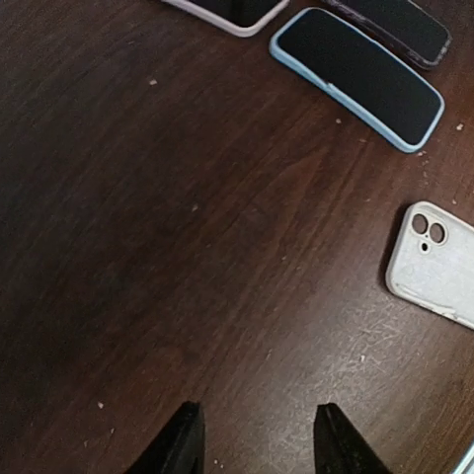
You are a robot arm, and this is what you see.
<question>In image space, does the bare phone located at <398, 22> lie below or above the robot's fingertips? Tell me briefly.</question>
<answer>The bare phone located at <398, 22> appears above the robot's fingertips in the image.</answer>
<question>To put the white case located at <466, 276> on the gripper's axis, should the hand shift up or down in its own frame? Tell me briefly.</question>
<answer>Move the gripper down.</answer>
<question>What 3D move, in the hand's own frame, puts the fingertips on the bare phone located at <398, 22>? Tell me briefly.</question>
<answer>Go 135 millimeters right, 183 millimeters up and 260 millimeters forward.</answer>
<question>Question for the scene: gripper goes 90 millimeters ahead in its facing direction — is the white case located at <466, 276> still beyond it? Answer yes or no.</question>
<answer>yes</answer>
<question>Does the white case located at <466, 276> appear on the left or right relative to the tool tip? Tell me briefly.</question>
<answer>Right, I think.</answer>
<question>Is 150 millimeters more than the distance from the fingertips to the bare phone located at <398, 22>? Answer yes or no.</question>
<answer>no</answer>
